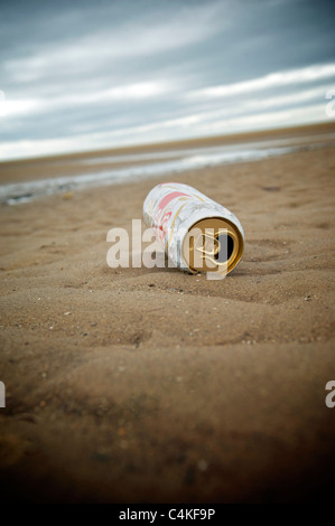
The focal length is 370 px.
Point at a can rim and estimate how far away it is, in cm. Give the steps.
Pixel: (230, 233)
Opposite edges: (183, 260), (241, 234)
Span in pixels = √((241 − 183)² + (260 − 234)²) = 64 px
Physical span ≈ 5.6 cm
Depth = focal length × physical span ÷ span in pixels = 370 × 5.6 ÷ 64 = 32.4 cm
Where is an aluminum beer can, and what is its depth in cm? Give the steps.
Pixel: (194, 228)
Opposite edges: (148, 194), (236, 263)
Span in pixels = √((236 − 148)² + (263 − 194)²) = 112 px
Physical span ≈ 9.8 cm
Depth = focal length × physical span ÷ span in pixels = 370 × 9.8 ÷ 112 = 32.4 cm
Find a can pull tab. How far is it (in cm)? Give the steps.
Pixel: (215, 246)
Opposite edges: (213, 229), (216, 264)
Span in pixels = √((216 − 213)² + (264 − 229)²) = 35 px
Physical span ≈ 3.0 cm
Depth = focal length × physical span ÷ span in pixels = 370 × 3.0 ÷ 35 = 31.7 cm
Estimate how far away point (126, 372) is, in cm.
22.2
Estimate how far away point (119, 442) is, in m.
0.190
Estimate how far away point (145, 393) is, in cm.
20.9
